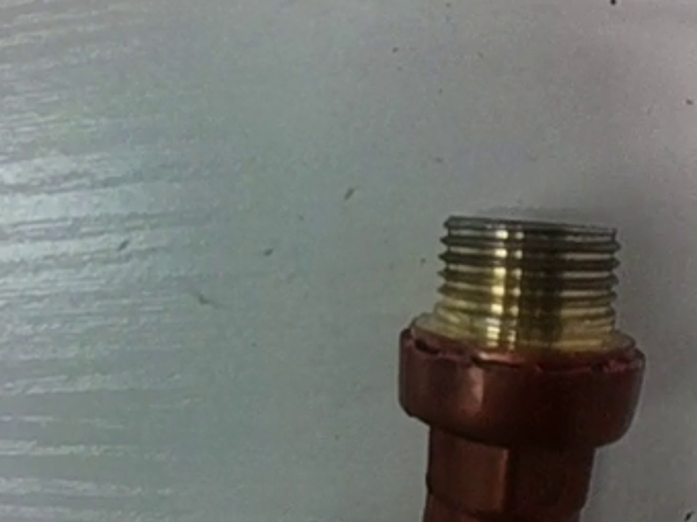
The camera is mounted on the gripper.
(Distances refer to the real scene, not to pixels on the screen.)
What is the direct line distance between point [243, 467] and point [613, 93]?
Roughly 7.2 cm.
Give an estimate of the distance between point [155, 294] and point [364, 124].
Roughly 3.5 cm.
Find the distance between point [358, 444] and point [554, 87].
Approximately 5.5 cm.
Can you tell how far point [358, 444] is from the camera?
9.3 cm.
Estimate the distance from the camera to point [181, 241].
Roughly 8.9 cm from the viewpoint.
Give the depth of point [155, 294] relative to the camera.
Around 8.9 cm.
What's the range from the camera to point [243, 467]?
Approximately 9.2 cm.
